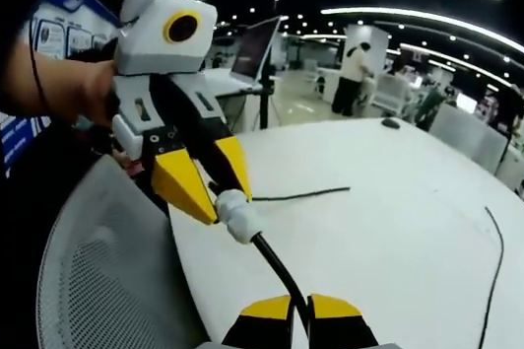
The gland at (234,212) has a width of 1.9 cm.
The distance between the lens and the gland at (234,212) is 10.9 cm.
